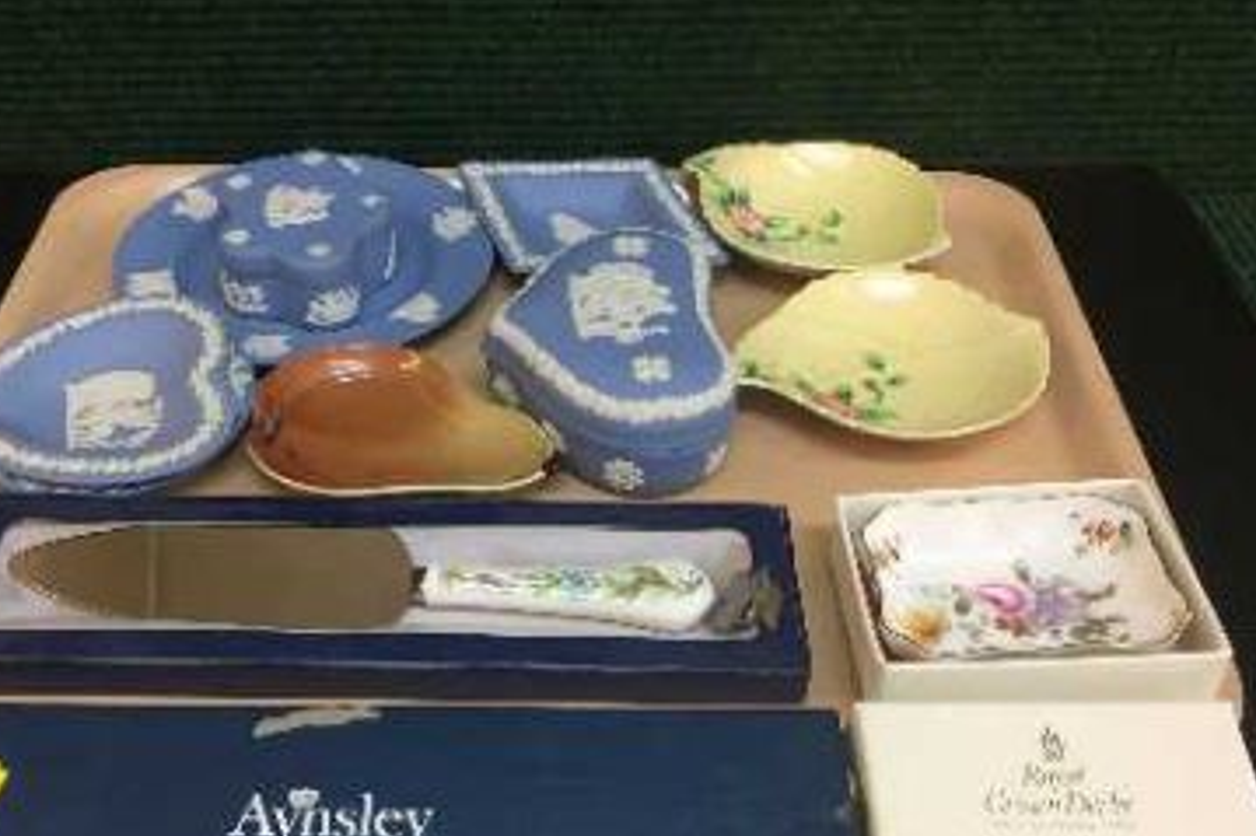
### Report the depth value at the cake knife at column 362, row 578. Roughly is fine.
roughly 88 cm

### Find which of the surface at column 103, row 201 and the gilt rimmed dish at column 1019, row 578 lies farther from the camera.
the surface at column 103, row 201

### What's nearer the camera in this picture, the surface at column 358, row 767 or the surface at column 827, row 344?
the surface at column 358, row 767

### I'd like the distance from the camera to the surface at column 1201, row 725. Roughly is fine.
roughly 82 cm

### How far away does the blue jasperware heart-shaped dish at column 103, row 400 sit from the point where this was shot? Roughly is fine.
roughly 98 cm

